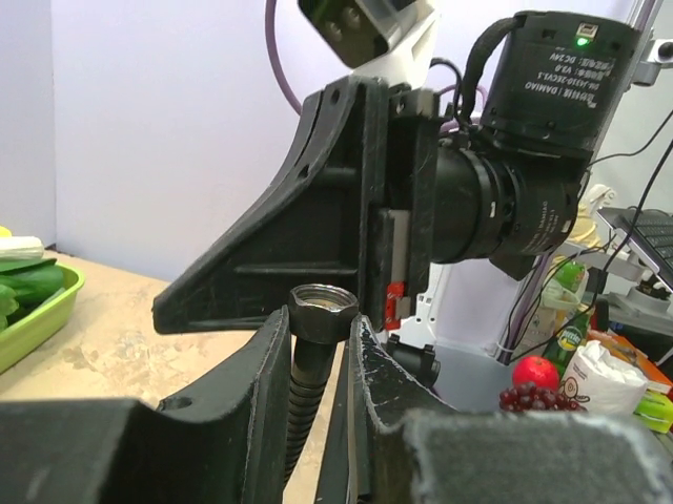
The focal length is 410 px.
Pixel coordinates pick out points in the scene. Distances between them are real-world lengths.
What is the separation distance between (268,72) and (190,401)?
0.791 meters

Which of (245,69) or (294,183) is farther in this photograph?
(245,69)

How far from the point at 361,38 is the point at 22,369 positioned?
638mm

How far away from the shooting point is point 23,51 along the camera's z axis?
2.440 feet

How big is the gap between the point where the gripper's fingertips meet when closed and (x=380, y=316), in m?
0.027

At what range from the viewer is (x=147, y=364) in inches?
24.50

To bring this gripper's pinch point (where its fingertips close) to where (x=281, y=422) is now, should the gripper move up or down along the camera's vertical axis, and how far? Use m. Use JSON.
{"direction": "down", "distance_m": 0.021}

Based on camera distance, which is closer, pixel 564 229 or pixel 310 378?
pixel 310 378

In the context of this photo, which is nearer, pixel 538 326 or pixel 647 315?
pixel 538 326

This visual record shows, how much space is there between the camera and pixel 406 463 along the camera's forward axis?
4.2 cm

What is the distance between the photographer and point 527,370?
2.433 feet

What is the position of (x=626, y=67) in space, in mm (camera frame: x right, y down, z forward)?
(128, -85, 183)

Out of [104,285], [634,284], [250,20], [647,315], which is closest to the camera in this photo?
[250,20]

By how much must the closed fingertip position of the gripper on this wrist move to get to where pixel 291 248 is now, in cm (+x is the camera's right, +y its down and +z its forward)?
(-1.3, -2.7, 1.8)

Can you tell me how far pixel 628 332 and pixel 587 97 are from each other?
4.603 feet

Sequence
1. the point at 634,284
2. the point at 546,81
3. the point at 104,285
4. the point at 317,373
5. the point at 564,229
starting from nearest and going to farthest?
the point at 317,373, the point at 546,81, the point at 564,229, the point at 104,285, the point at 634,284

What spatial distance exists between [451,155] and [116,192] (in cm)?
88.7

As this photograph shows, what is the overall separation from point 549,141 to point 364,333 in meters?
0.134

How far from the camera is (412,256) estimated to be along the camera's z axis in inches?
6.46

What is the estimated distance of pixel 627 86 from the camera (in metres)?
0.689

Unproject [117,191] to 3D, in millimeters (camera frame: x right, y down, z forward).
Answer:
(-491, -139, 885)

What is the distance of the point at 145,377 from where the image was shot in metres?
0.597

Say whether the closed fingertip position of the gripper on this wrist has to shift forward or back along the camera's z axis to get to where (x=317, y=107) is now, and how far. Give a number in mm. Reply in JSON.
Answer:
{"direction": "forward", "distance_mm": 26}

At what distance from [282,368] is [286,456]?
2.26 inches

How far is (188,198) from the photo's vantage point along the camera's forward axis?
868 millimetres

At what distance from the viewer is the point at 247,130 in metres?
0.806

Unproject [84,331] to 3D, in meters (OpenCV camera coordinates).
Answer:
(-0.422, 0.124, 0.662)
